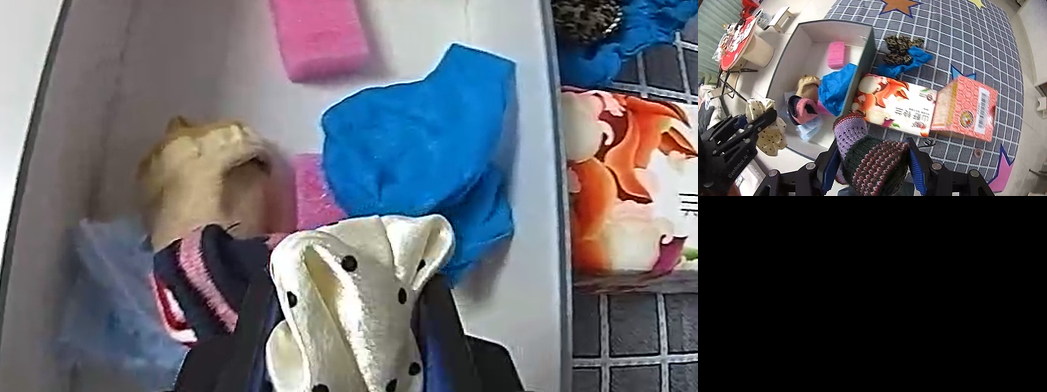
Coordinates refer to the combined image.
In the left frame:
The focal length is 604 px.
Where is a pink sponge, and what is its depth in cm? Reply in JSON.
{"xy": [314, 14], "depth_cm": 31.5}
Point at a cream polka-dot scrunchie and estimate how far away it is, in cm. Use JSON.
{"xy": [353, 386], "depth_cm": 8.8}
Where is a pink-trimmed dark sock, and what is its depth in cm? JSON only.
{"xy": [206, 268], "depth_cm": 19.9}
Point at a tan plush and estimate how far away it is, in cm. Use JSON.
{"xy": [206, 170], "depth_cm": 24.9}
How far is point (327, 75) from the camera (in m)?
0.322
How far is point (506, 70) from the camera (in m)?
0.268
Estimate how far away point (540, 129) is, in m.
0.241
